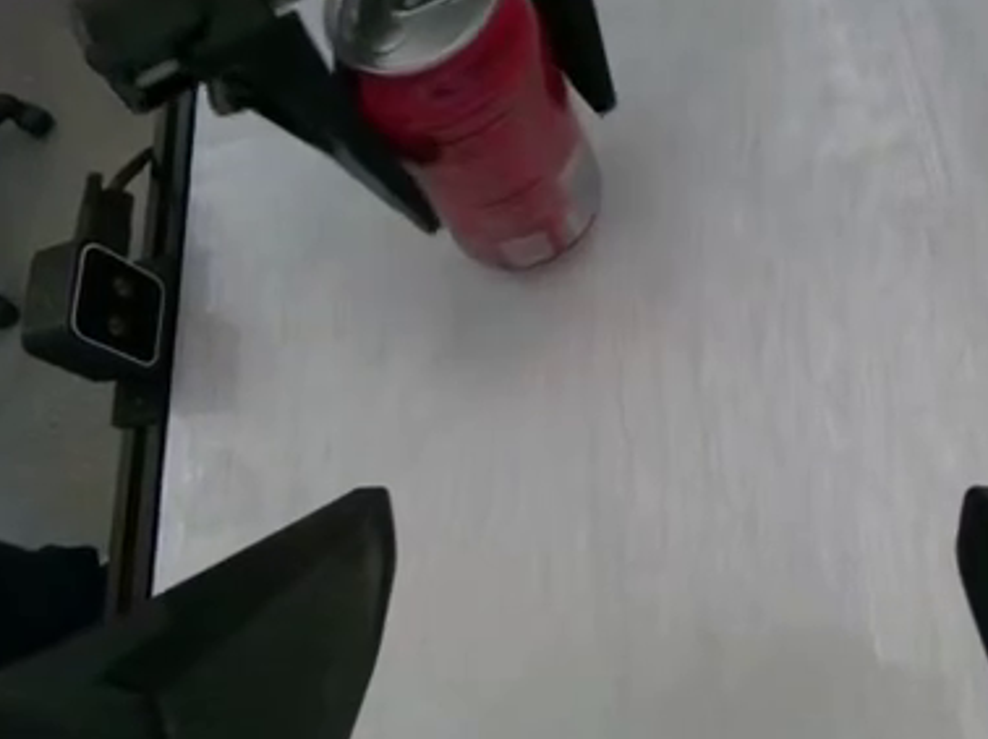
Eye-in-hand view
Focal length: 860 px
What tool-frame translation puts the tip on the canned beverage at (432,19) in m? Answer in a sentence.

In the end effector's own frame, reaching the canned beverage takes a move of 0.059 m to the left, 0.071 m up and 0.170 m forward.

